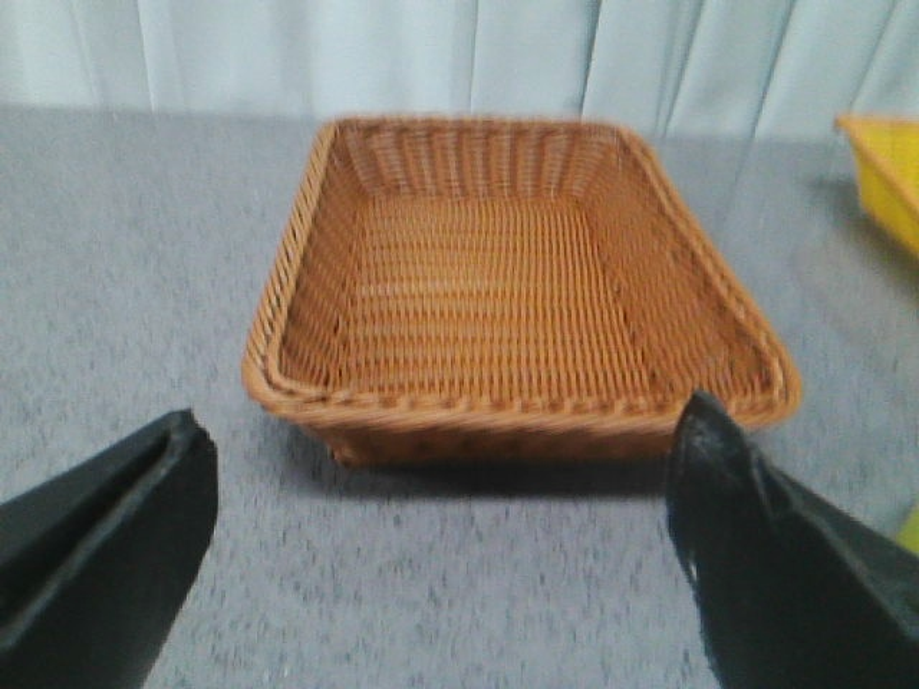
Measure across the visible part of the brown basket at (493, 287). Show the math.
True size ~ 24.1 cm
Edge pixels: (264, 293), (736, 283)
Size in pixels = sqrt((736 - 264)**2 + (293 - 283)**2) = 472 px
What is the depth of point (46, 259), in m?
0.467
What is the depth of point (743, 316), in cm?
34.8
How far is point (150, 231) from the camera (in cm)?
50.5
